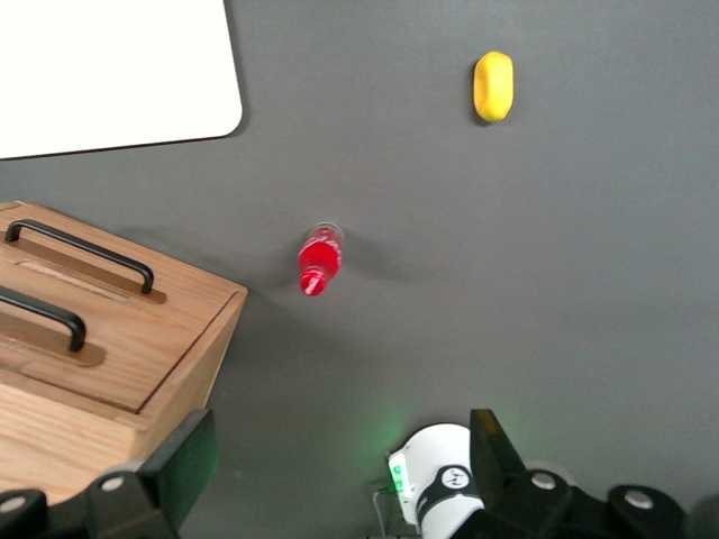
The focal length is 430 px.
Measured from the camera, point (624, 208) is 63.3 centimetres away.
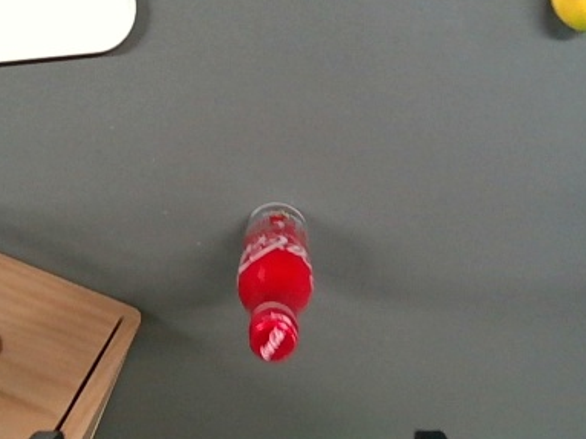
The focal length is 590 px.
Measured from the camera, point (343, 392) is 55.8 centimetres away.
